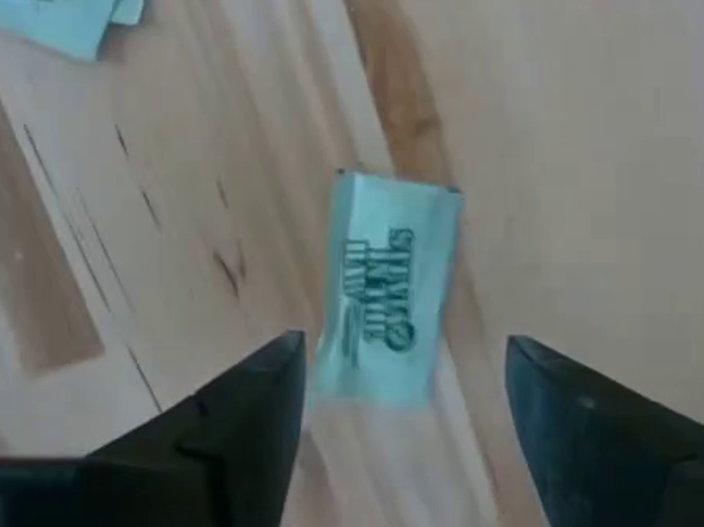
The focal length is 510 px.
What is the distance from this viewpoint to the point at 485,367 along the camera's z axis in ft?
0.497

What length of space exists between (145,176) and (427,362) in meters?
0.092

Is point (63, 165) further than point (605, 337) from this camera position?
No

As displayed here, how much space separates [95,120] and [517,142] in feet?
0.373

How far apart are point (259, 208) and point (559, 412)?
0.090m

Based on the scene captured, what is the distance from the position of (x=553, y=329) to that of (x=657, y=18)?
9.6 cm

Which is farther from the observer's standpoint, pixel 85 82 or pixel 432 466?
pixel 432 466

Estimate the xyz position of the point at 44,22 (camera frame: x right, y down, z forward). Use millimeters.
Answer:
(-76, -59, 128)

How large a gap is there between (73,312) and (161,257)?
0.090 ft

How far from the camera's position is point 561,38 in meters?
0.143

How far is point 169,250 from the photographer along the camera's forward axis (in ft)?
0.453

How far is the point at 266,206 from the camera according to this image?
0.140m

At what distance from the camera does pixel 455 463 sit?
0.154 m

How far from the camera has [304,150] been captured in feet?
0.457

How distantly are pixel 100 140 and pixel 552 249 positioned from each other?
0.421ft

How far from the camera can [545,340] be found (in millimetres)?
152

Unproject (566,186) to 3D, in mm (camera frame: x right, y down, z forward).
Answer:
(63, -23, 147)

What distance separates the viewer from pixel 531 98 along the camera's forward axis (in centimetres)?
14.4

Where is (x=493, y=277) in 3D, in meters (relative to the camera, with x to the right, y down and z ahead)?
(0.042, 0.004, 0.149)

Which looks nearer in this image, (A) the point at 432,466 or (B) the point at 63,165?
(B) the point at 63,165

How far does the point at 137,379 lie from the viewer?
0.462 feet
